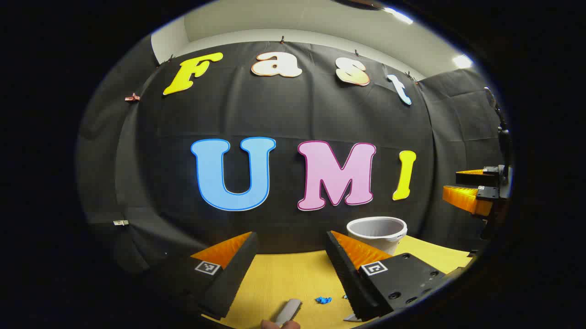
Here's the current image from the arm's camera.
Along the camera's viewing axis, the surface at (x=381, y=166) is 56.0 cm out.
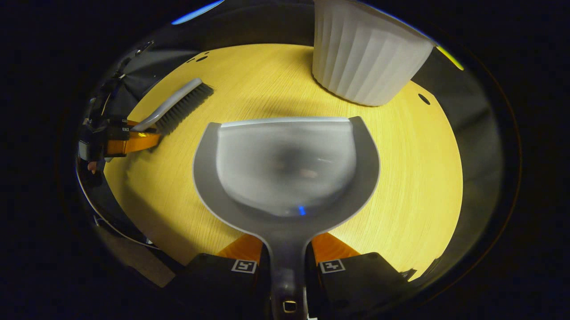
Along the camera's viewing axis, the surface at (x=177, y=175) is 17.4 cm out.
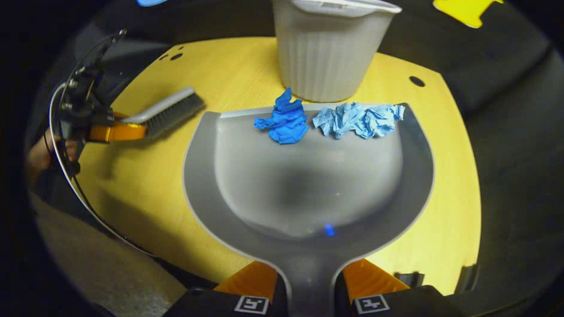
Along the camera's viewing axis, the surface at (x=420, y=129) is 12.7 cm out.
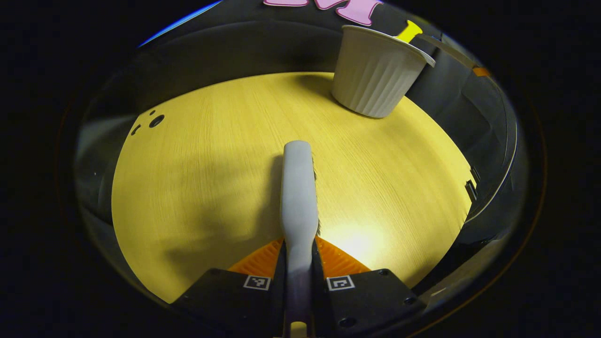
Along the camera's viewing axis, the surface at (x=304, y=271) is 8.8 cm out.
